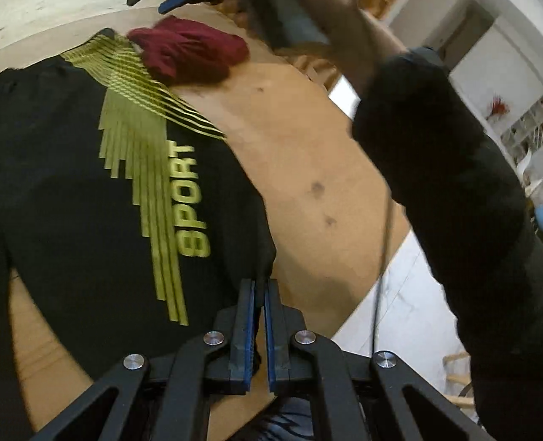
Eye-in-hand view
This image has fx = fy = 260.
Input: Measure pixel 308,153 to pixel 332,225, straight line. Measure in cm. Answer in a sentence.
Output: That's roughly 10.5 cm.
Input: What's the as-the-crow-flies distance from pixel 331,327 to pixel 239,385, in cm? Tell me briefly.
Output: About 19.6 cm, straight-line.
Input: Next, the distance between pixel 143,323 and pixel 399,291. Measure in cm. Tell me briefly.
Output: About 95.8 cm, straight-line.
